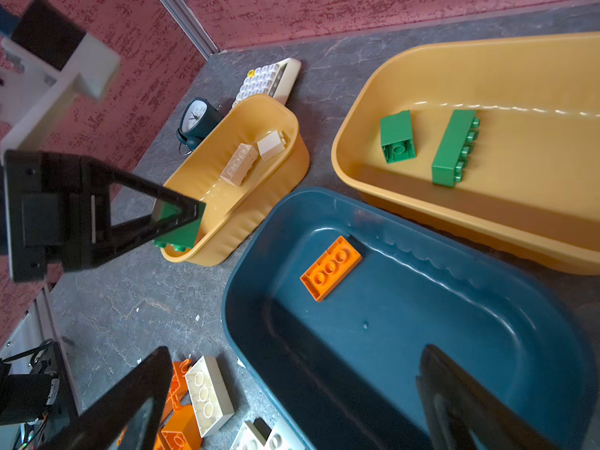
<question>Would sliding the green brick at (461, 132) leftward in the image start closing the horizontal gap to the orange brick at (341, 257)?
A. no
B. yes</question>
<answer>B</answer>
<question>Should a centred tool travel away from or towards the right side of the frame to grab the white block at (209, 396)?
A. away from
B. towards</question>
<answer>A</answer>
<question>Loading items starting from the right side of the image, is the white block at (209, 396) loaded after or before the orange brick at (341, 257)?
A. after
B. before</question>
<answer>A</answer>
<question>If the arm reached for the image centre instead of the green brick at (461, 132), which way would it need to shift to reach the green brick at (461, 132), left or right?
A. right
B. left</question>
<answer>A</answer>
